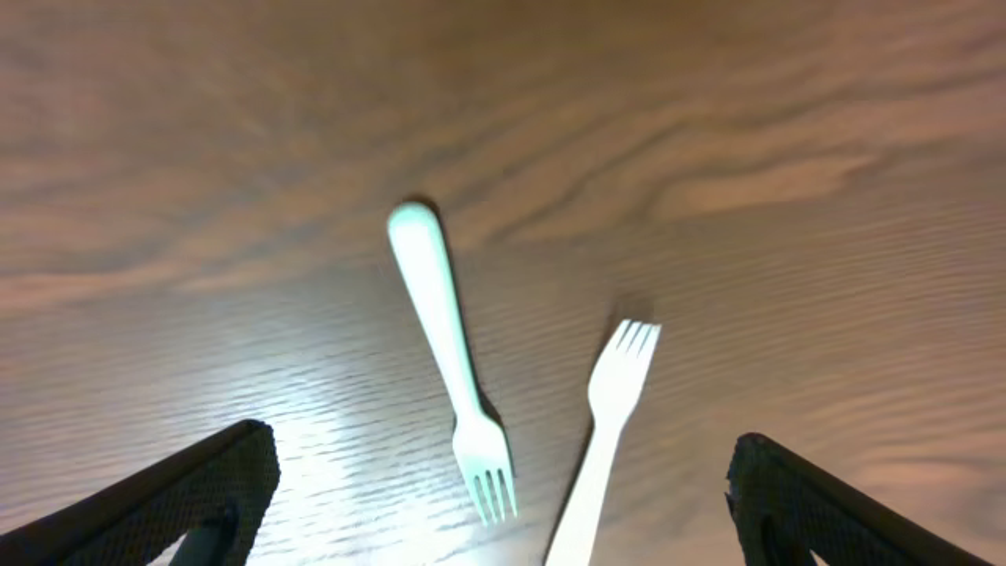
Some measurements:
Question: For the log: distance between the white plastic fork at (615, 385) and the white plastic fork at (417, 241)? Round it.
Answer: Around 5 inches.

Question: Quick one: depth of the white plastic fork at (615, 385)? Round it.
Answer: Around 10 inches.

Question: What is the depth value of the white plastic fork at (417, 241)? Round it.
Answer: Around 9 inches.

